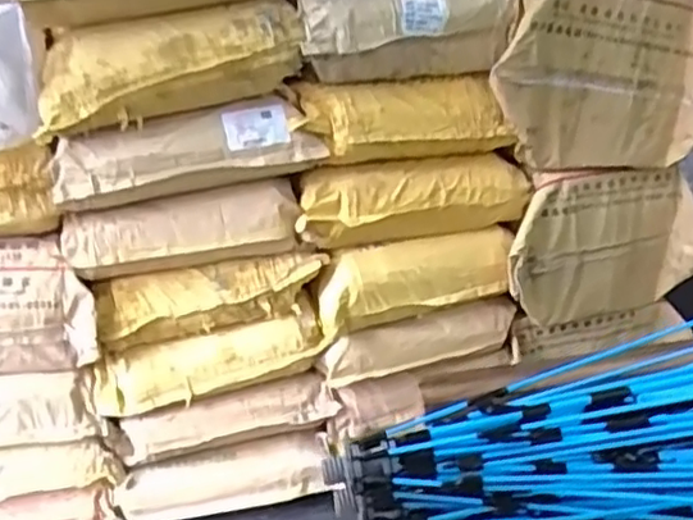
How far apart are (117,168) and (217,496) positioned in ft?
2.092

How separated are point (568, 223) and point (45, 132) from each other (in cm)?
88.7

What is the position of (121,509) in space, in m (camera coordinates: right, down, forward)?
(-0.411, 0.456, 1.436)

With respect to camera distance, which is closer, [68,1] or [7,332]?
[68,1]

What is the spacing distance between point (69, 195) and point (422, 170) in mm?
576

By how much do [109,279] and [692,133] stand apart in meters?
1.043

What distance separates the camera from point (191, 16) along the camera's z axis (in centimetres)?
122.7

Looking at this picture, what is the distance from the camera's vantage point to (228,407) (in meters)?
1.419

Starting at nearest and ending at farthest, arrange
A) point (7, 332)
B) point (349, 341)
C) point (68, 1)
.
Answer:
point (68, 1) < point (7, 332) < point (349, 341)

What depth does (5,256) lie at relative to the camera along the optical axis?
1.282 meters

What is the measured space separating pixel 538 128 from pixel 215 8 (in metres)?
0.558

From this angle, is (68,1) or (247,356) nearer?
(68,1)

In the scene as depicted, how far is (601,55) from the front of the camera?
1.299 metres

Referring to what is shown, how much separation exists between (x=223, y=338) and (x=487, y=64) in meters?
0.665

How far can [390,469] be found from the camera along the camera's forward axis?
368 millimetres

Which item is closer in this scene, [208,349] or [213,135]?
[213,135]

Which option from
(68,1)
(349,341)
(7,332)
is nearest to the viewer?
(68,1)

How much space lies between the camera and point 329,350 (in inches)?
55.92

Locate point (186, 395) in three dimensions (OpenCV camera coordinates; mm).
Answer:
(-284, 241, 1394)

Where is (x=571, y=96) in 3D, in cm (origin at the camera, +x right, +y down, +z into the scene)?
(37.7, -27.3, 128.2)

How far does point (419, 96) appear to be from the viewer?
52.09 inches

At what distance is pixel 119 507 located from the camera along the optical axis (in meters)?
1.437

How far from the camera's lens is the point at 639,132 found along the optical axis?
1338 mm
